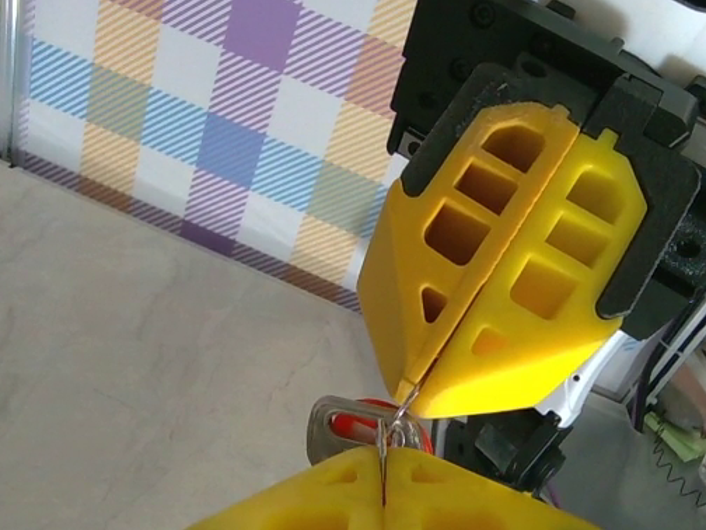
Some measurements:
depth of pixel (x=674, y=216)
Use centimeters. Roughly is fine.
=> Approx. 10 centimeters.
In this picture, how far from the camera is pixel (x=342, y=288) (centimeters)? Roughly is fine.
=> Approx. 85 centimeters.
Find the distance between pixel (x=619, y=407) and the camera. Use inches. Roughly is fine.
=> Approx. 31 inches.
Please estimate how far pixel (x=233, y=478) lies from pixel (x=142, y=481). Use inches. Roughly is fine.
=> Approx. 3 inches.
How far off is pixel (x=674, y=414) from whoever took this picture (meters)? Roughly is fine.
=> Approx. 0.76 meters.
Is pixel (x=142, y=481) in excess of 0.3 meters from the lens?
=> Yes.
